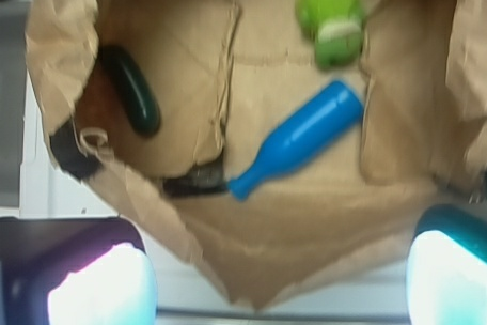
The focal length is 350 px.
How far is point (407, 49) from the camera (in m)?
0.267
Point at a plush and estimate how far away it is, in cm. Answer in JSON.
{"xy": [331, 14], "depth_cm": 24.8}
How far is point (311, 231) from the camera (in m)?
0.212
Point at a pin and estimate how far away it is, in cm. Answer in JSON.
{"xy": [298, 139], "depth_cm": 24.7}
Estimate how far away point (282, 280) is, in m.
0.143
